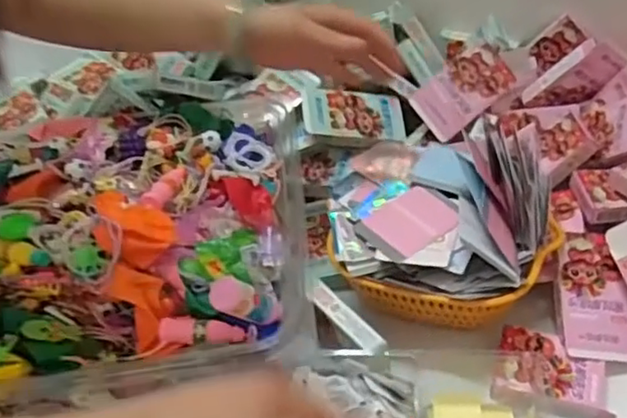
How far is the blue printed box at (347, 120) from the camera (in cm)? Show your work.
Opposite edges: (301, 114), (404, 122)
Actual span ≈ 12.0 cm
Span in pixels = √((404 − 301)² + (122 − 114)²) = 103 px
Focal length ≈ 640 px
Depth = focal length × actual span / span in pixels = 640 × 12.0 / 103 = 74.6 cm
